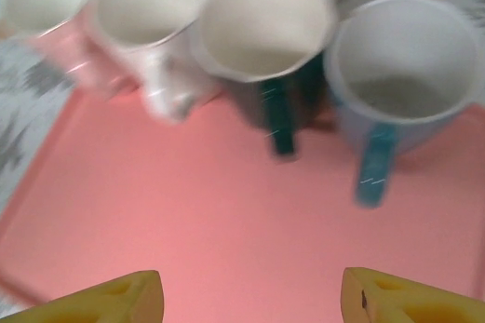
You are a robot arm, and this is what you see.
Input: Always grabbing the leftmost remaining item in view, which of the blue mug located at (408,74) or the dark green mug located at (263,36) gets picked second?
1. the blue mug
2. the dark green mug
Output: 1.
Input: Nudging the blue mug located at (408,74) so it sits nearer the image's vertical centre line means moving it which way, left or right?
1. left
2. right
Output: 1.
